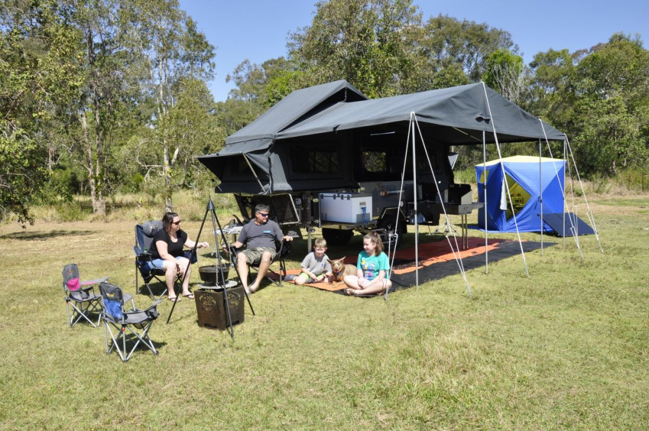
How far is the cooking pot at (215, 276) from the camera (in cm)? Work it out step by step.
Edge pixels: (199, 275), (228, 274)
Real size ≈ 33.1 cm
Size in the image = √((228 − 199)² + (275 − 274)²) = 29 px
Focal length ≈ 480 px
Distance = focal length × real size / size in the image = 480 × 33.1 / 29 = 547.9 cm
